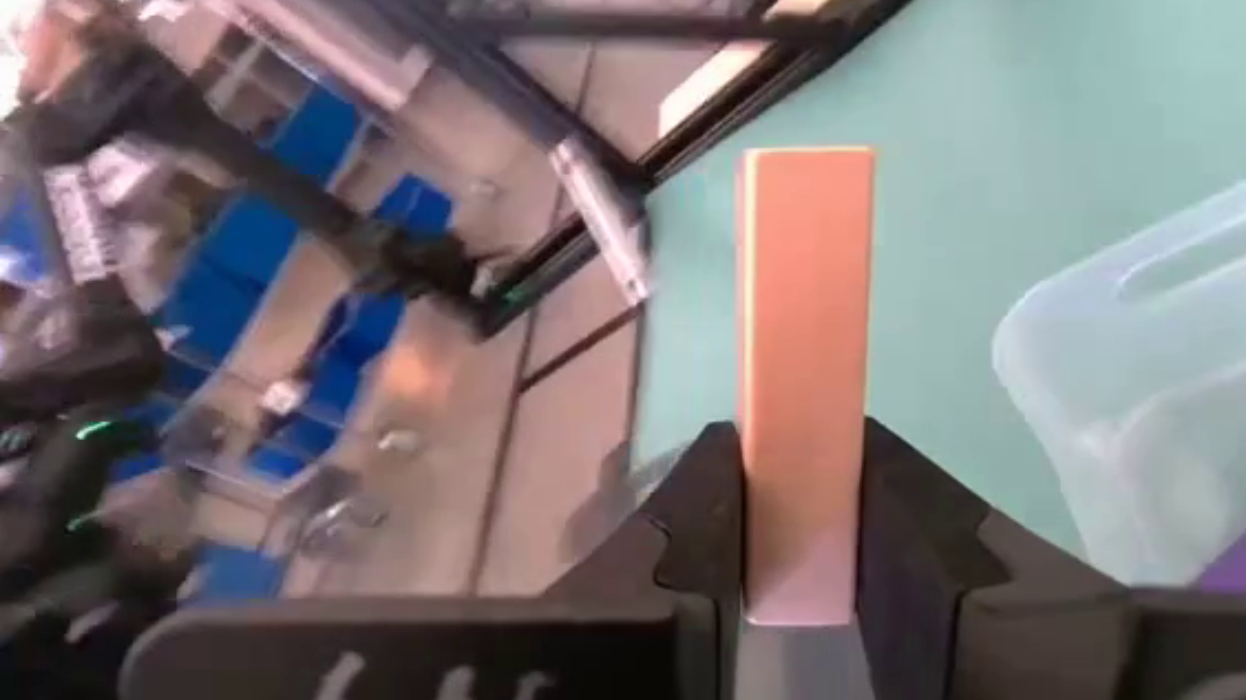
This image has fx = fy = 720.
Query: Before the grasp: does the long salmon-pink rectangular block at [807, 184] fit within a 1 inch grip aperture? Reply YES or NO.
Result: YES
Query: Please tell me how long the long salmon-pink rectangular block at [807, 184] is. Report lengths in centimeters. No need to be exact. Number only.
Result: 6
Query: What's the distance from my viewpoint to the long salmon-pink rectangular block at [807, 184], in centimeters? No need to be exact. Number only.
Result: 8
